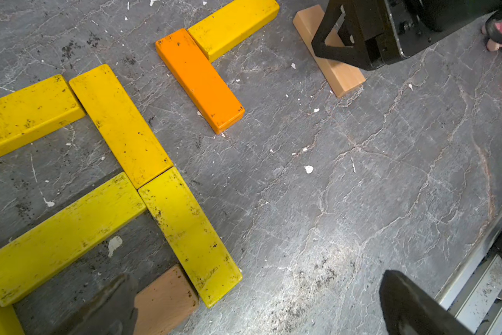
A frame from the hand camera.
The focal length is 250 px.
Relative to the gripper, where exactly is the yellow building block located at (229, 27): left/right, above/below, ahead/behind (mm)? 27 millimetres left, 77 millimetres up and 187 millimetres forward
Would the gripper have to move left or right to meet the orange block located at (191, 68)? left
Distance from the jaw tips to the orange block located at (191, 68) along the approach axis (mm)? approx. 153 millimetres
